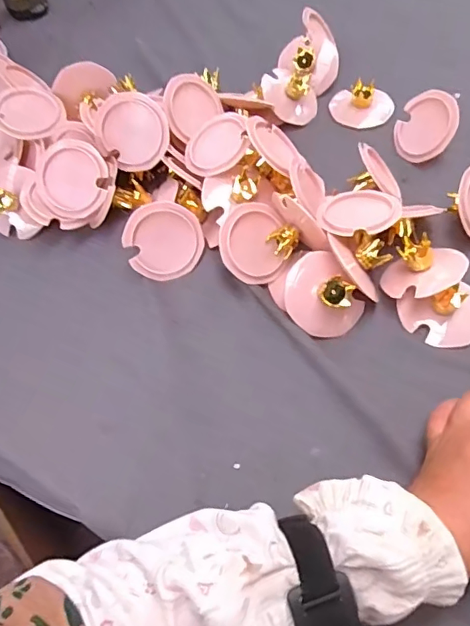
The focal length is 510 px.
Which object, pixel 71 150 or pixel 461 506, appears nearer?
pixel 461 506

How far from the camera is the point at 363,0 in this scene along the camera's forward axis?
774mm

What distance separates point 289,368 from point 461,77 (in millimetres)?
480

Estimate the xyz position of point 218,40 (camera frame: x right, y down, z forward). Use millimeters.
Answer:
(-25, -402, 736)

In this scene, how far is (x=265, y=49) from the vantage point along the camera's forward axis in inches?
28.97

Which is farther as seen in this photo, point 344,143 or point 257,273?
point 344,143

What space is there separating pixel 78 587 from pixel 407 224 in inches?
15.72

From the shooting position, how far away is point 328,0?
77.5 cm

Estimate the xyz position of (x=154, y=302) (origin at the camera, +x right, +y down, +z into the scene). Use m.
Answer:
(-0.078, -0.010, 0.495)

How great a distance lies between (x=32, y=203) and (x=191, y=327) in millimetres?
211

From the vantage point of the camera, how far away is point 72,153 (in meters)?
0.515

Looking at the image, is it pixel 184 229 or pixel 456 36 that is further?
pixel 456 36

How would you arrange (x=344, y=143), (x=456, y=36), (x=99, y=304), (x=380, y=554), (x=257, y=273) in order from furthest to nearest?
(x=456, y=36), (x=344, y=143), (x=99, y=304), (x=257, y=273), (x=380, y=554)

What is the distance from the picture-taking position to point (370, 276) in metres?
0.465

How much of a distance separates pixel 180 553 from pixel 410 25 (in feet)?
2.519

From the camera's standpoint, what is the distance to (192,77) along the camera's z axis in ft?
1.740

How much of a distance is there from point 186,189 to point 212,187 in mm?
39

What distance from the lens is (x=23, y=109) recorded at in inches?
22.18

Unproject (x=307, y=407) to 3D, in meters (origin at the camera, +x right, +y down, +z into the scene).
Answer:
(0.060, 0.078, 0.424)

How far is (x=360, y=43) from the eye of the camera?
722 mm

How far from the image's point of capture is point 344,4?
769 mm

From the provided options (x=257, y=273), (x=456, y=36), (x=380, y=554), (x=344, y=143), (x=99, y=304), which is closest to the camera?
(x=380, y=554)

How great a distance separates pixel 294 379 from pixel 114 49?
0.536 m
